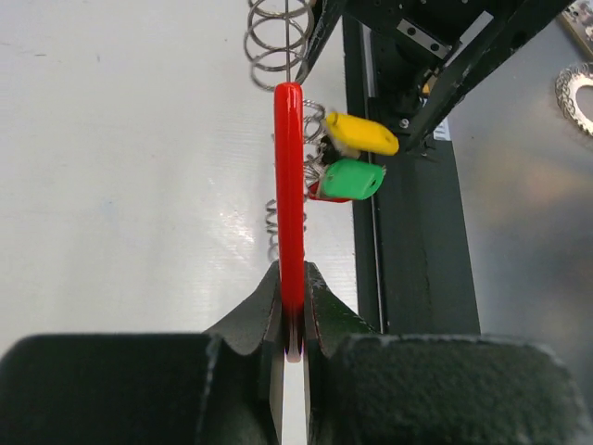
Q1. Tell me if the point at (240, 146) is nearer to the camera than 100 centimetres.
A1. yes

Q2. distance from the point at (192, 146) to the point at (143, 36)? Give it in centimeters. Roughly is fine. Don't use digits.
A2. eighteen centimetres

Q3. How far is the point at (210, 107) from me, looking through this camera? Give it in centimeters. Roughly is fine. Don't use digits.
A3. forty-nine centimetres

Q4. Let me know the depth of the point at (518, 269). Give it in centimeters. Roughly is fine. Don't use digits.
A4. fifty-one centimetres

